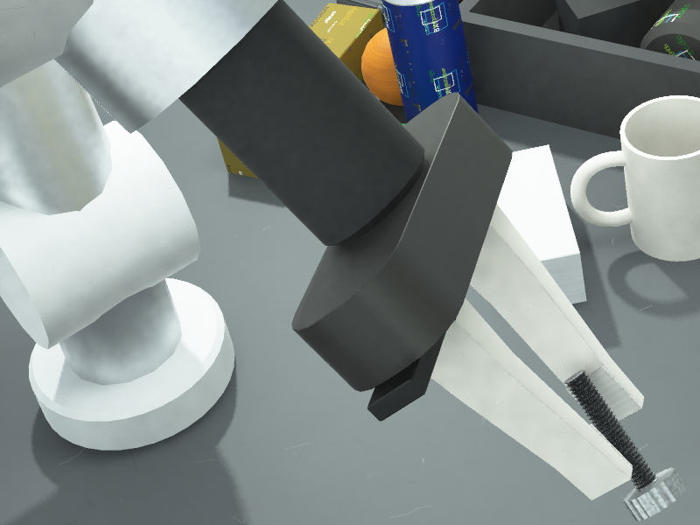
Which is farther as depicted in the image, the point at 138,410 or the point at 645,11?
the point at 645,11

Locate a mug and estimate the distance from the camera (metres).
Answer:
[654, 178], 1.026 metres

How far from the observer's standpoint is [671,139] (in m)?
1.08

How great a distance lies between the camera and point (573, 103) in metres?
1.18

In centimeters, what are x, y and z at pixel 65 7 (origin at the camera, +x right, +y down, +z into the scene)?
(-7.4, -6.6, 42.5)

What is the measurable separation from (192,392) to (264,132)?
0.58 meters

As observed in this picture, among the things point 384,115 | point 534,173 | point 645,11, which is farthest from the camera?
point 645,11

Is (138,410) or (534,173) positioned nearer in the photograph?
(138,410)

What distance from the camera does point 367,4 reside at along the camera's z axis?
1.34 metres

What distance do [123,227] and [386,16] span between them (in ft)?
0.93

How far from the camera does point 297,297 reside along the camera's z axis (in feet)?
3.65

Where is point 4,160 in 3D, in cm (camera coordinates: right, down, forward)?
(-19.6, -5.8, 93.1)

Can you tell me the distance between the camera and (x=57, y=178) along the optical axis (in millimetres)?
939

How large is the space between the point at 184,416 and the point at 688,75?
1.324 feet

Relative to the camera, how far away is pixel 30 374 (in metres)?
1.06

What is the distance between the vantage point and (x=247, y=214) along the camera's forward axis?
1.19 meters

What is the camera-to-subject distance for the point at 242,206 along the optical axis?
47.21 inches
